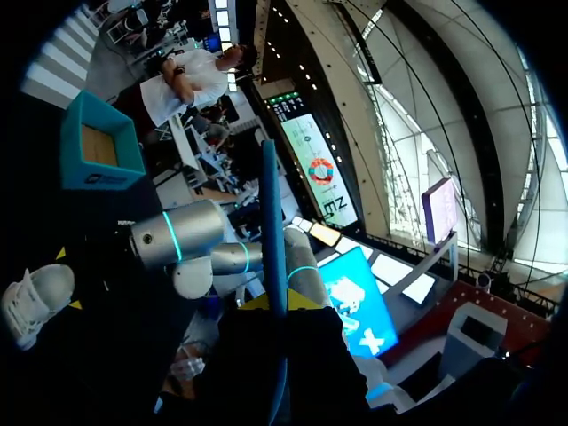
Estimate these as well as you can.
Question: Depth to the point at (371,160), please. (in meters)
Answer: 5.216 meters

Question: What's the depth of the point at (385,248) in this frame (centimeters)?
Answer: 483.6 centimeters

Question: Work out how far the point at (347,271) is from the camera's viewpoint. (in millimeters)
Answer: 1329 millimeters

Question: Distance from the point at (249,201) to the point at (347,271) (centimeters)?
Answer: 369.6 centimeters

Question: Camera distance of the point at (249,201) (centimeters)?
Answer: 468.9 centimeters

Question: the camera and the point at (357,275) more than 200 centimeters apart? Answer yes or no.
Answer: No

